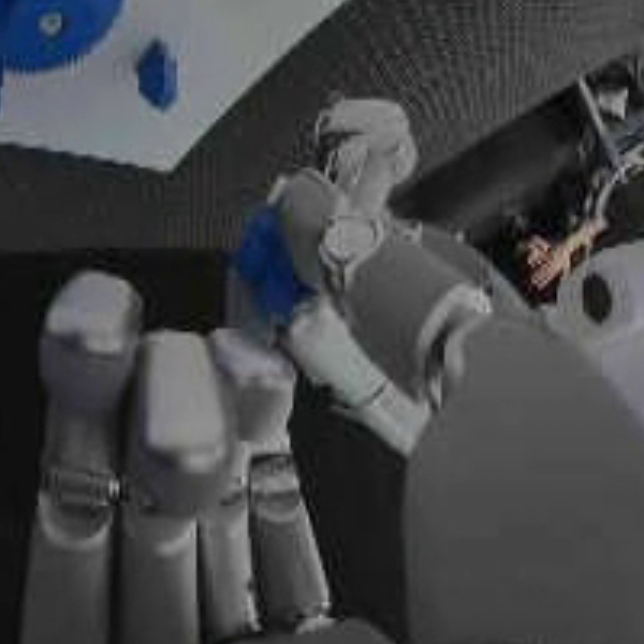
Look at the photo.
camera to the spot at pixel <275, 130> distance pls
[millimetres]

Its depth is about 340 mm.

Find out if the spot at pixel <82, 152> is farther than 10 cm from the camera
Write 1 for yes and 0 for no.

1

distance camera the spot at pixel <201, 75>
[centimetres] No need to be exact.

Close to 23 cm.

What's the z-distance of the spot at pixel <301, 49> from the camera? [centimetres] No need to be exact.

About 26 cm from the camera.

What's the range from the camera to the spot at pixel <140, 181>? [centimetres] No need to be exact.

Approximately 30 cm.

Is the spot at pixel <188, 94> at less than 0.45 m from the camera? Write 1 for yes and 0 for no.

1

